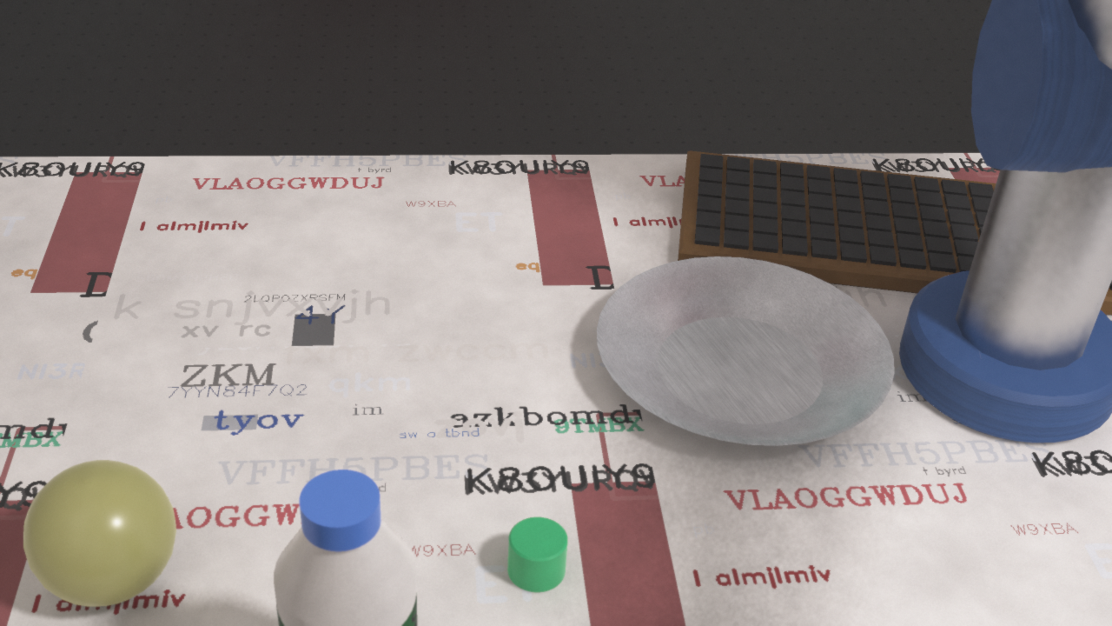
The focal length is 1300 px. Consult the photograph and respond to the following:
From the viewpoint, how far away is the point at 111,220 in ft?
2.81

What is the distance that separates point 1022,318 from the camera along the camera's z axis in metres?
0.71

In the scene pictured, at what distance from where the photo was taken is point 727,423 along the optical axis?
0.72 metres

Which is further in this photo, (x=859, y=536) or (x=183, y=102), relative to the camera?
(x=183, y=102)

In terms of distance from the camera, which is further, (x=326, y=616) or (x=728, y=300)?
(x=728, y=300)

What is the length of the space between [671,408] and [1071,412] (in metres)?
0.22

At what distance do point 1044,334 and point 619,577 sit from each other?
0.28 meters

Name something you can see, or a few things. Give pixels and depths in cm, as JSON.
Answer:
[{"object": "ball", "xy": [99, 533], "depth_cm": 56.8}, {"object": "plate", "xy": [745, 350], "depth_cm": 77.6}]

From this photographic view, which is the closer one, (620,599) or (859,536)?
(620,599)

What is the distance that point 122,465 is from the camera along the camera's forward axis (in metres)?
0.60

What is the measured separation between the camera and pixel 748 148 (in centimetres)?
276.2

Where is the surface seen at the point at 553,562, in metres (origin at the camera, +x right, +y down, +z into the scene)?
(-0.001, 0.118, 0.616)

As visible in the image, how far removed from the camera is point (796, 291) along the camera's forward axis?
2.639 feet

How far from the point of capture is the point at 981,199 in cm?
90.1

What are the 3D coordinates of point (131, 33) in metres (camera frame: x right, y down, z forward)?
(-0.994, -0.654, 3.037)

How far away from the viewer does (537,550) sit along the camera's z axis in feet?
2.02

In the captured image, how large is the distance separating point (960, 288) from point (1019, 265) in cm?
9.0

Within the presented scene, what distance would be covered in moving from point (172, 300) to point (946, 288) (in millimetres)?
471
